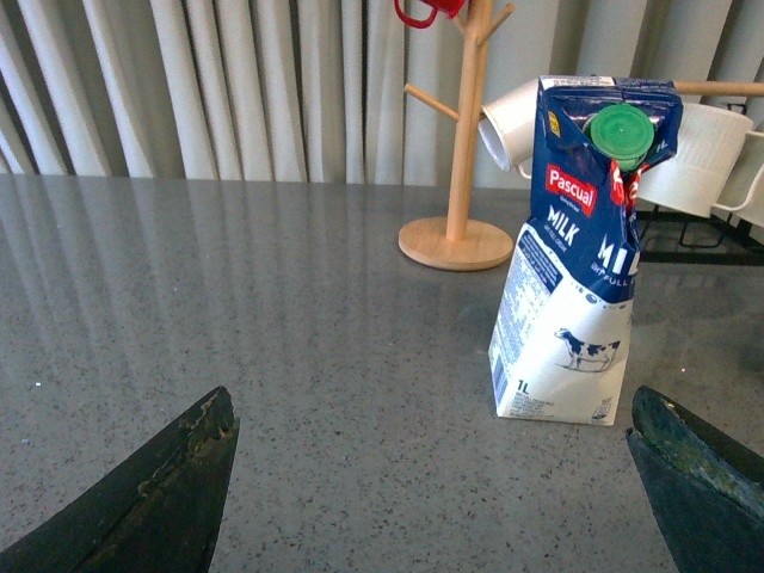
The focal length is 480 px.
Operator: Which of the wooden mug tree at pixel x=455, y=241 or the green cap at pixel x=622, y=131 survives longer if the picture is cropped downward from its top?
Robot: the wooden mug tree
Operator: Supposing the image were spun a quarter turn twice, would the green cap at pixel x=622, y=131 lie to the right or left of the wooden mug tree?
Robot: left
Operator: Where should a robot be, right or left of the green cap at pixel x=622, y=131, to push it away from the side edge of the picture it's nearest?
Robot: right
